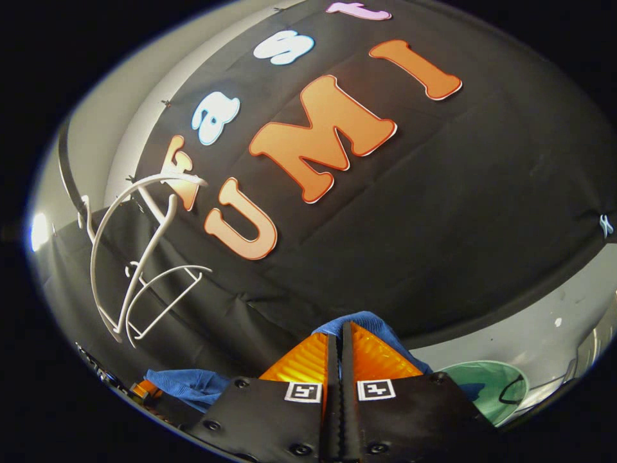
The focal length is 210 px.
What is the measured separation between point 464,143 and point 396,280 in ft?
1.971

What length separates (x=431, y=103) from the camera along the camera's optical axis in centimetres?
40.8

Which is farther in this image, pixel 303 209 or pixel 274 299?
pixel 274 299

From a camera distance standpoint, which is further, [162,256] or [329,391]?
[162,256]

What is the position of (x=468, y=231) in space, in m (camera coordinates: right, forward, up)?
(0.536, 0.541, 0.005)

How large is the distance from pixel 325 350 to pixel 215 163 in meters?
0.758

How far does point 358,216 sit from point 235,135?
53.3cm

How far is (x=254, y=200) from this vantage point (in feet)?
2.262

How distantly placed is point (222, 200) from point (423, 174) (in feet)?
2.235

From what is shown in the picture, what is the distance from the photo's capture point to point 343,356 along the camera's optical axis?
0.091 m

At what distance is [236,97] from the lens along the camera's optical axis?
22.88 inches

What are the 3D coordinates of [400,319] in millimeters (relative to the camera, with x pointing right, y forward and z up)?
(417, 807, -465)

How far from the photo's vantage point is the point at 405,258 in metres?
0.657

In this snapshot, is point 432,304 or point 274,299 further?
point 274,299

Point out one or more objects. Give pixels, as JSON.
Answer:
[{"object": "cloth", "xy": [186, 382]}, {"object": "blue garment", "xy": [359, 321]}, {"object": "green laundry hamper", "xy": [488, 389]}, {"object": "pale floor", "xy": [539, 321]}]

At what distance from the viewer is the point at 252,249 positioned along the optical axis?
775 millimetres

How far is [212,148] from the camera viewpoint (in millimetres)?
655

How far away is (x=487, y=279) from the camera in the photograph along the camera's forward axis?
59.4 cm
